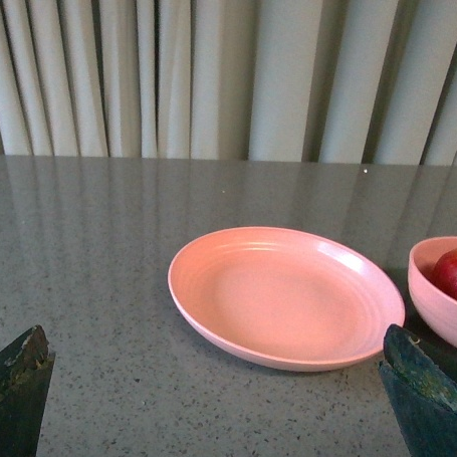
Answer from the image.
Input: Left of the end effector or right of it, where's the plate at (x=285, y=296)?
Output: Right.
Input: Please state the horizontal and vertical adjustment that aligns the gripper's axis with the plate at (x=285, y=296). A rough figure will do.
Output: 10 cm to the right; 15 cm down.
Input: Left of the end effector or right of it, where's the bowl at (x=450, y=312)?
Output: Right.
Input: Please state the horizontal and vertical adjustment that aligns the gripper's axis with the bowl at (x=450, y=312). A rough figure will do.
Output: 19 cm to the right; 11 cm down.
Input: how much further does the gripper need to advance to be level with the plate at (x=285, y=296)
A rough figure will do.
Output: Approximately 22 cm.
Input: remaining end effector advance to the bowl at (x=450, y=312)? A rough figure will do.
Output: Approximately 14 cm.
